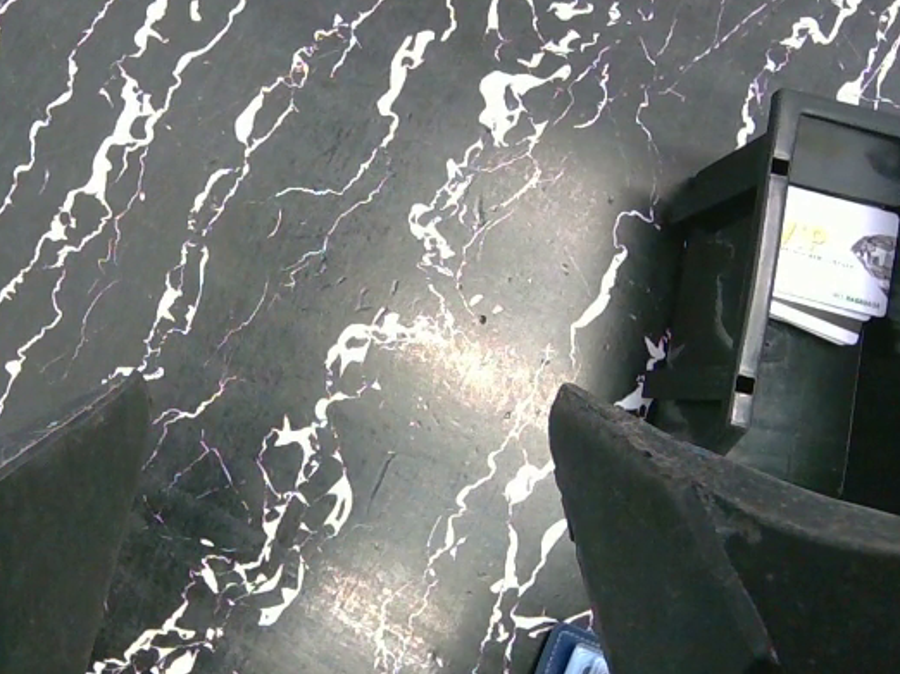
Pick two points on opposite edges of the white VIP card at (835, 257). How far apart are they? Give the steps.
Physical size ~ 5.5 cm
Edges: (827, 308), (844, 201)
Apparent size = sqrt((844 - 827)**2 + (308 - 201)**2) = 108 px
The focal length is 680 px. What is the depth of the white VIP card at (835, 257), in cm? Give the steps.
Distance = focal length * physical size / apparent size = 680 * 5.5 / 108 = 34.6 cm
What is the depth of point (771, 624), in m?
0.069
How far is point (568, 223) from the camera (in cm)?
34.3
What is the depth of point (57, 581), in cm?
10.5
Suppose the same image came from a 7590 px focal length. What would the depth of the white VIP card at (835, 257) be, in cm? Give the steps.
Distance = focal length * physical size / apparent size = 7590 * 5.5 / 108 = 386.5 cm
